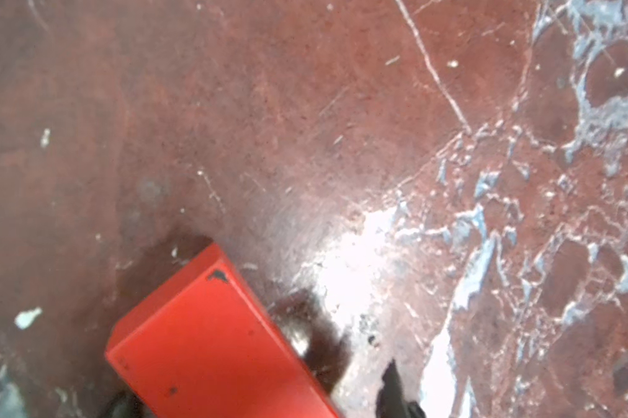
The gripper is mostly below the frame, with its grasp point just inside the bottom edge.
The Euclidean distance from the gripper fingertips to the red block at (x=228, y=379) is 1.3 cm.
